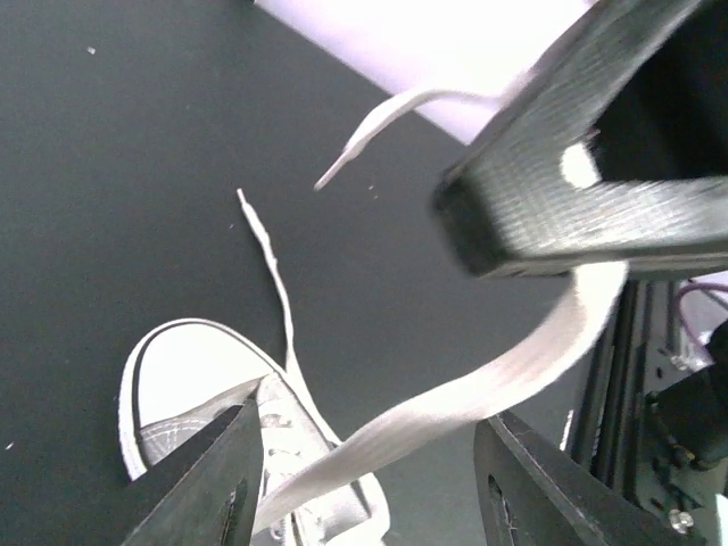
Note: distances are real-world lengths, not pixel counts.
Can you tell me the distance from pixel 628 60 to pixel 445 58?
2.072ft

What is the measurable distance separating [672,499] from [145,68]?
60.4 centimetres

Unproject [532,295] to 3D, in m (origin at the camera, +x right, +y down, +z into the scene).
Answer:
(0.169, 0.019, 0.446)

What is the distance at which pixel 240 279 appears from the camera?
325mm

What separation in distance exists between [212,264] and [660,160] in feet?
0.943

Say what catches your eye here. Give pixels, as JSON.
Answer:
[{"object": "lace", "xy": [455, 400]}]

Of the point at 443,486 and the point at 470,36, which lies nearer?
the point at 443,486

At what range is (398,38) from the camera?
25.38 inches

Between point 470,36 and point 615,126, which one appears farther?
point 470,36

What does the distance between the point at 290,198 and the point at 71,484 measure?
269 millimetres

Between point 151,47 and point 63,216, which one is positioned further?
point 151,47

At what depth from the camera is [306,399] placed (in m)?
0.281

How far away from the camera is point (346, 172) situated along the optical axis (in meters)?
0.464

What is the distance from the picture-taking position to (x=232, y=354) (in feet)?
0.795

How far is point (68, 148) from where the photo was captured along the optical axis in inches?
13.55

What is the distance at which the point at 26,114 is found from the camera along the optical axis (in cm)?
35.1

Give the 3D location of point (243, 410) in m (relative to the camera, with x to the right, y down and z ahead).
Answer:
(-0.026, 0.028, 0.094)

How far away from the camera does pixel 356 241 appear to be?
0.399 metres
